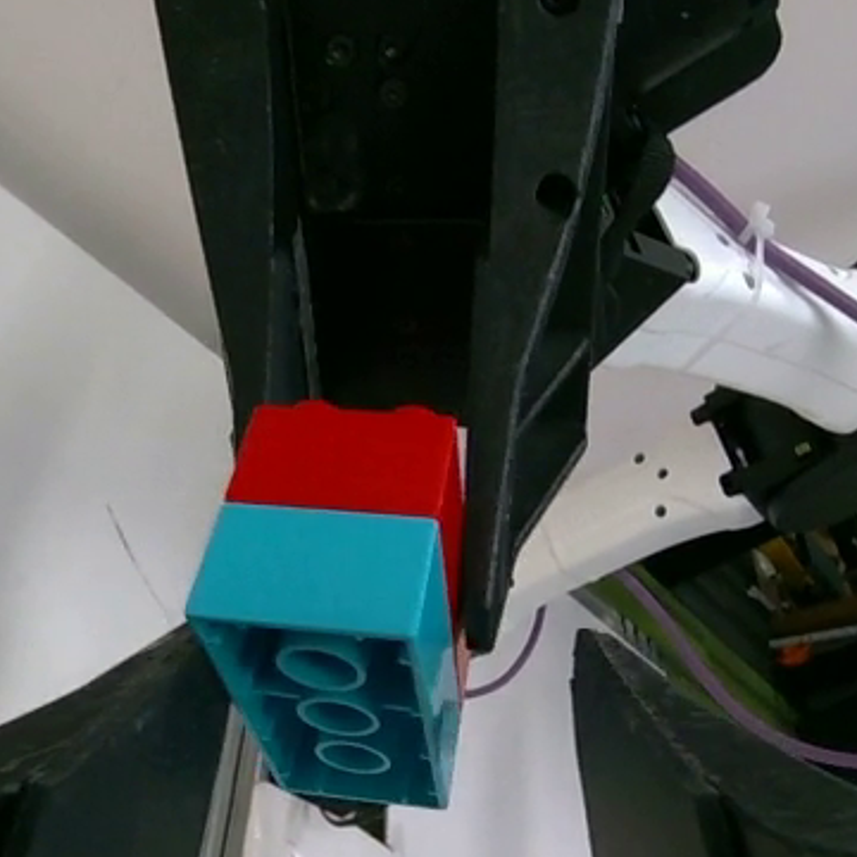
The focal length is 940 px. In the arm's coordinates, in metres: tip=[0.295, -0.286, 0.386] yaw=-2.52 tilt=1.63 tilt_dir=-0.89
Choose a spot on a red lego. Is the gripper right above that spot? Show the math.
Red lego: at (308, 455)
Going straight down, the gripper lands at: (395, 646)
Error right in the image ≈ -0.030 m
Error up in the image ≈ 0.014 m
Image right, in the arm's axes = (cos(yaw), sin(yaw)) = (cos(-2.52), sin(-2.52)) = (-0.813, -0.582)
Image up, in the arm's axes = (-sin(yaw), cos(yaw)) = (0.582, -0.813)
Move = error right * image right + error up * image up = -0.030 * (-0.813, -0.582) + 0.014 * (0.582, -0.813) = (0.033, 0.006) m
Target = tip + move = (0.295, -0.286) + (0.033, 0.006) = (0.328, -0.280) m
Distance to move = sqrt(0.033^2 + 0.006^2) = 0.034 m
Lined up (within 0.02 m)? 0.034 >= 0.02, so no
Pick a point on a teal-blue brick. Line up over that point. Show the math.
Teal-blue brick: at (320, 605)
Going straight down, the gripper lands at: (395, 646)
Error right in the image ≈ -0.024 m
Error up in the image ≈ -0.013 m (measured in the arm's xy plane; from this camera angle, the point appears above the landing spot)
Image right, in the arm's axes = (cos(yaw), sin(yaw)) = (cos(-2.52), sin(-2.52)) = (-0.813, -0.582)
Image up, in the arm's axes = (-sin(yaw), cos(yaw)) = (0.582, -0.813)
Move = error right * image right + error up * image up = -0.024 * (-0.813, -0.582) + (-0.013) * (0.582, -0.813) = (0.012, 0.025) m
Target = tip + move = (0.295, -0.286) + (0.012, 0.025) = (0.307, -0.261) m
Distance to move = sqrt(0.012^2 + 0.025^2) = 0.028 m
Lined up already (within 0.02 m)? 0.028 >= 0.02, so no
